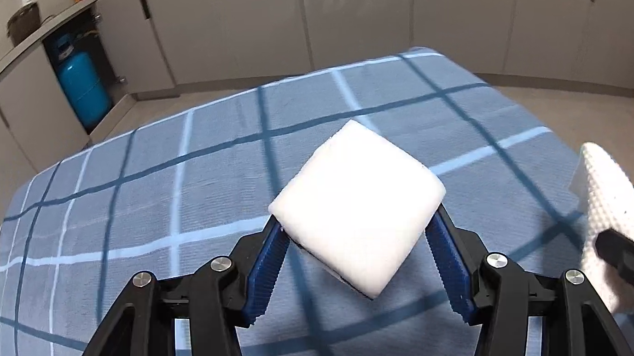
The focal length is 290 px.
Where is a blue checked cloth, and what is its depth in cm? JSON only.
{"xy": [165, 197], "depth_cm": 23.8}
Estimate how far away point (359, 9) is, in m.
1.016
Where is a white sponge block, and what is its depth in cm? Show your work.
Position in the image: (362, 201)
Edges: (304, 164), (413, 245)
Apparent size = sqrt((413 - 304)**2 + (245 - 164)**2) = 136 px
Physical size ~ 5.0 cm
Depth = focal length * physical size / apparent size = 290 * 5.0 / 136 = 10.7 cm
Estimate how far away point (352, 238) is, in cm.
9.1
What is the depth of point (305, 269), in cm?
18.5
